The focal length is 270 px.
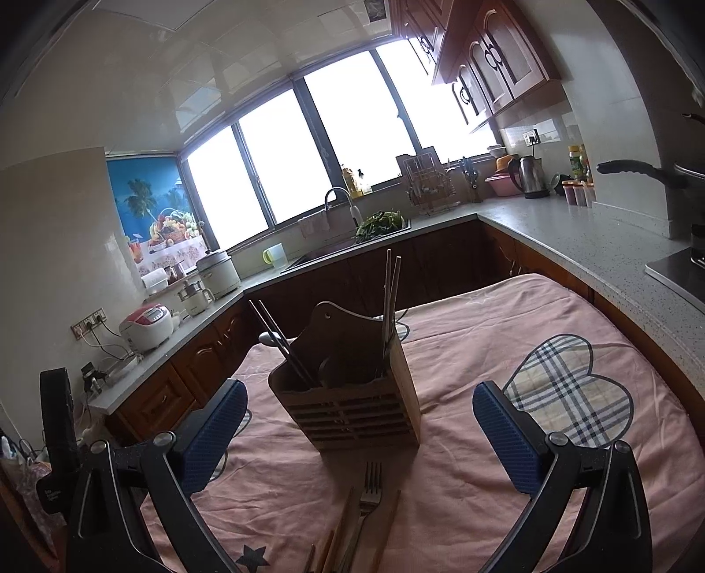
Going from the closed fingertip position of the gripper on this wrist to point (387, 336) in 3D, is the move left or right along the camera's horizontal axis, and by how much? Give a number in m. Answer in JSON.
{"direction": "right", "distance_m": 0.029}

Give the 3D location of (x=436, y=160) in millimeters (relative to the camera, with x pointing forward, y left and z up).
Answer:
(1495, -492, 893)

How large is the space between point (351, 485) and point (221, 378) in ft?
4.038

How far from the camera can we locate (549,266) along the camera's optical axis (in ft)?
1.854

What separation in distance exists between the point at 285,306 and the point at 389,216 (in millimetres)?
816

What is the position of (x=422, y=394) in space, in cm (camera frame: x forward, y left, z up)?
(36.6, -9.2, -13.1)

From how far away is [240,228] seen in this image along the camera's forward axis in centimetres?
225.2

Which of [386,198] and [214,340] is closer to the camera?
[214,340]

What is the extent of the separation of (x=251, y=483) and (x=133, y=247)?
1978mm

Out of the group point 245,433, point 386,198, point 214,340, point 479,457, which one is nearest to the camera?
point 479,457

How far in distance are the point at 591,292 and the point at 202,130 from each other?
2863 mm

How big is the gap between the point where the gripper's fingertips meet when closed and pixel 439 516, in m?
0.197

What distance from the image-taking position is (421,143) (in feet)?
5.723

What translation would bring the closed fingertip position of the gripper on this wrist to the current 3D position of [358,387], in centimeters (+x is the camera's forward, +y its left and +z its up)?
(13.7, 0.1, -5.0)

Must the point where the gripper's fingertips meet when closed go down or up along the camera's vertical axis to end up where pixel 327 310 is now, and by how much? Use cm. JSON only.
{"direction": "up", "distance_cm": 2.7}

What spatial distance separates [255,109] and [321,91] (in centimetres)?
60.6

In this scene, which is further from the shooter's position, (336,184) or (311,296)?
(336,184)

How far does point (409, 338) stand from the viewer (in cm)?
52.2

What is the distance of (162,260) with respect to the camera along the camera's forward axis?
1707 mm

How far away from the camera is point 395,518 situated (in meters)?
0.209

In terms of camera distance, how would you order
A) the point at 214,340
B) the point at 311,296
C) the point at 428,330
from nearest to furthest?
the point at 428,330
the point at 214,340
the point at 311,296

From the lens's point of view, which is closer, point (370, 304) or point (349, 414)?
point (349, 414)

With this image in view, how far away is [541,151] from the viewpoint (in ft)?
3.587

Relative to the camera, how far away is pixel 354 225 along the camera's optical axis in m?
1.845

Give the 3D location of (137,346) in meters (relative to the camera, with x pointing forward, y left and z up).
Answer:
(1.047, 1.141, -0.226)

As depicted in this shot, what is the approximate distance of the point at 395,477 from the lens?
259 millimetres

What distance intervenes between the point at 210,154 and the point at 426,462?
275.2 centimetres
